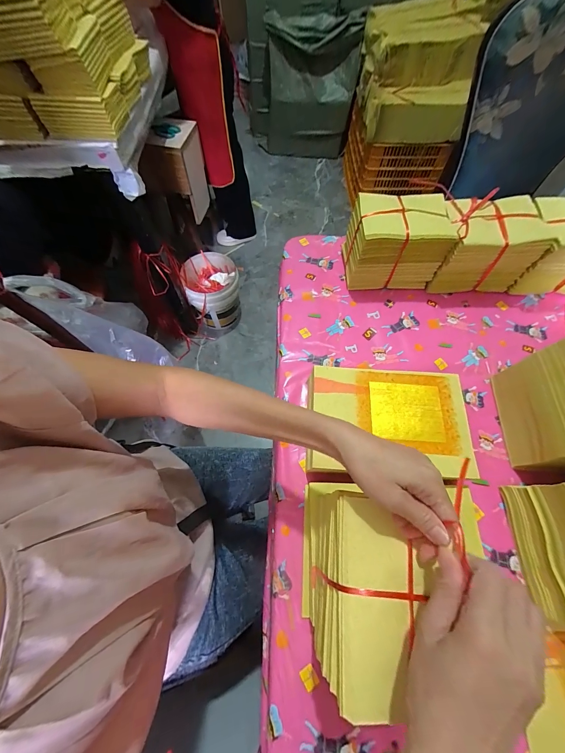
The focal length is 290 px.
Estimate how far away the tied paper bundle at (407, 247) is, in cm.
57.8
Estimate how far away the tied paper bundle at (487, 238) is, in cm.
57.9
